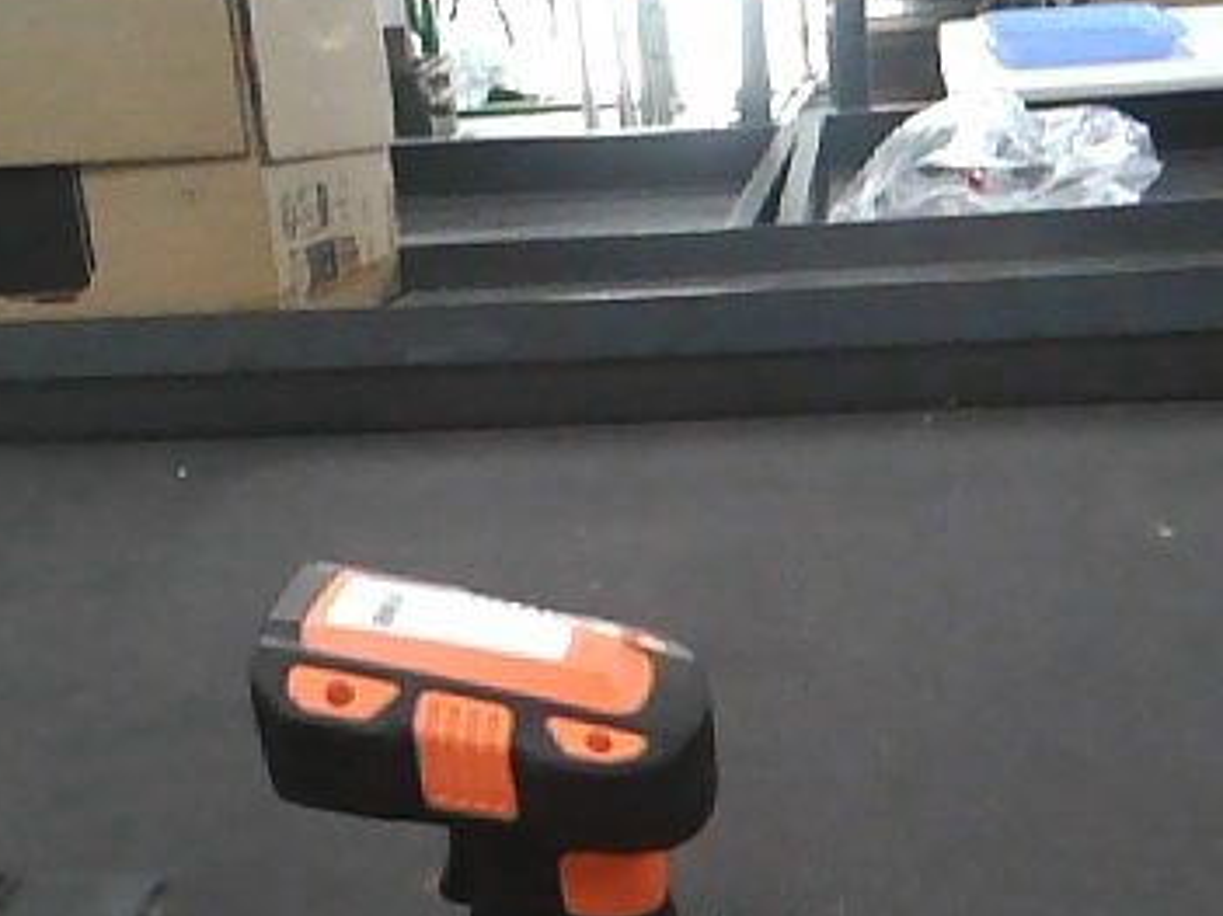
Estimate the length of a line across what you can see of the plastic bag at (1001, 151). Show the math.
Physical span ~ 27.4 cm
Edge pixels: (869, 160), (1147, 142)
Span in the image = sqrt((1147 - 869)**2 + (160 - 142)**2) = 279 px
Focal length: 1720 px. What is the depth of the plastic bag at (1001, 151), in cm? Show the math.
Distance = focal length * physical span / span in the image = 1720 * 27.4 / 279 = 168.9 cm
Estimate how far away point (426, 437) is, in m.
1.030
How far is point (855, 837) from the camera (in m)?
0.617
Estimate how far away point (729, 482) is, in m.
0.923
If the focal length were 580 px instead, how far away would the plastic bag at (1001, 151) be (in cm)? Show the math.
Distance = focal length * physical span / span in the image = 580 * 27.4 / 279 = 57.0 cm
